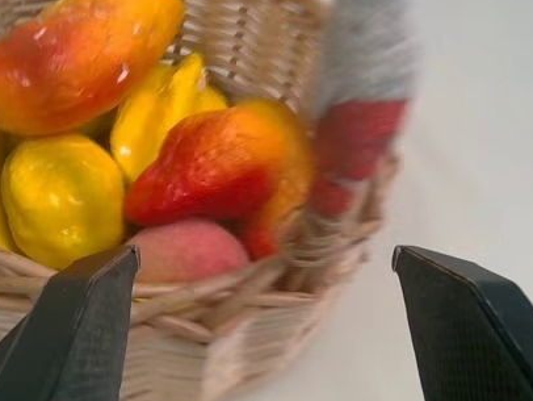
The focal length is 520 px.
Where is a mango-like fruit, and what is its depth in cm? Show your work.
Position in the image: (72, 51)
Opposite edges: (46, 7), (112, 108)
Size in pixels = sqrt((112 - 46)^2 + (108 - 7)^2) = 121 px
True size ≈ 5.1 cm
Distance = focal length * true size / size in pixels = 520 * 5.1 / 121 = 21.9 cm
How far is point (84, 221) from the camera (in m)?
0.20
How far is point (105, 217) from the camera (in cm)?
20.9
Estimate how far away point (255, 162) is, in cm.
21.0
